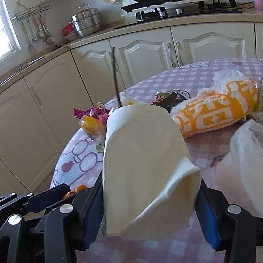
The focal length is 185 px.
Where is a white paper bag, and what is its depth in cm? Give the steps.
Position in the image: (146, 160)
Edge pixels: (102, 172), (200, 172)
Size in the image = 200 − 102 = 98 px
Physical size ≈ 5.4 cm
Distance = focal length × physical size ÷ size in the image = 185 × 5.4 ÷ 98 = 10.2 cm
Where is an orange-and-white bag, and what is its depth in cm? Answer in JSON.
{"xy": [215, 111], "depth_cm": 20.4}
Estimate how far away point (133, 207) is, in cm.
9.2
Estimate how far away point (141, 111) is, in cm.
12.9
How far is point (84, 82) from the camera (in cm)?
140.8
